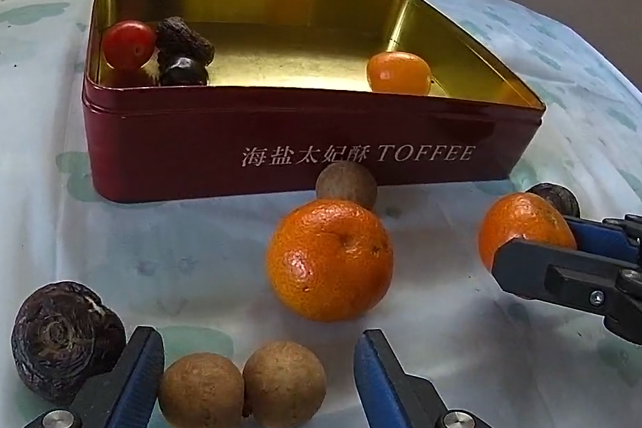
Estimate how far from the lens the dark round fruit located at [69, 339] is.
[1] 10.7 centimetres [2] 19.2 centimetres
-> [1]
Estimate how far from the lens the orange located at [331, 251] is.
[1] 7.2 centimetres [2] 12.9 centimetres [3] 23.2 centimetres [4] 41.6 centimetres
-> [2]
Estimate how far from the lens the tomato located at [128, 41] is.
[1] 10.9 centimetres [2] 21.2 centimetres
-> [2]
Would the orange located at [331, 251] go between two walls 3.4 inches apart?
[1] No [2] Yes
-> [2]
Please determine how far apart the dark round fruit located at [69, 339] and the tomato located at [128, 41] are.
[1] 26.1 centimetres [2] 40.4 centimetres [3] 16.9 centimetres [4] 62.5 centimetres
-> [3]
